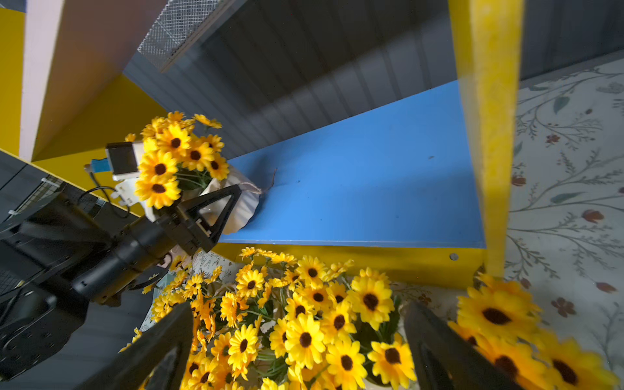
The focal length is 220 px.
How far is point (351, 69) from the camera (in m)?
0.460
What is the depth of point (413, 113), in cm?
28.4
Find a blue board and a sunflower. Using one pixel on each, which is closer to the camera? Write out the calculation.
Blue board: at (375, 176), depth ≈ 26.8 cm
Sunflower: at (304, 344), depth ≈ 19.9 cm
Comparison: 19.9 < 26.8
Closer to the camera: sunflower
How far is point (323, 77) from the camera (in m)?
0.492
